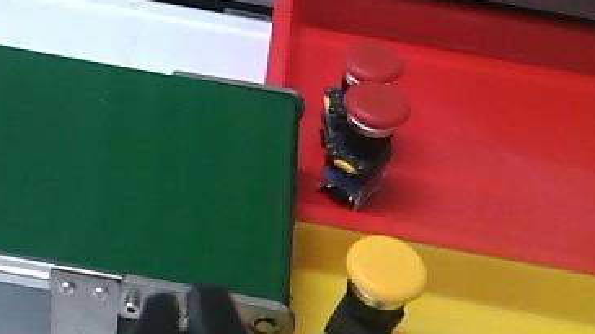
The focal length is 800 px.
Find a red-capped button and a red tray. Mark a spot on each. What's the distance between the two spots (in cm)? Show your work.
Red-capped button: pixel (372, 62), depth ≈ 49.2 cm
Red tray: pixel (553, 145), depth ≈ 56.8 cm
Difference across the image ≈ 15.3 cm
Depth difference = 56.8 - 49.2 = 7.6 cm
Total distance = √(difference across the image² + depth difference²) = √(15.3² + 7.6²) = 17.1 cm
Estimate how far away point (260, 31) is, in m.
0.642
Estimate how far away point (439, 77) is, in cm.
61.1
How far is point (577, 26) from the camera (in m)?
0.610
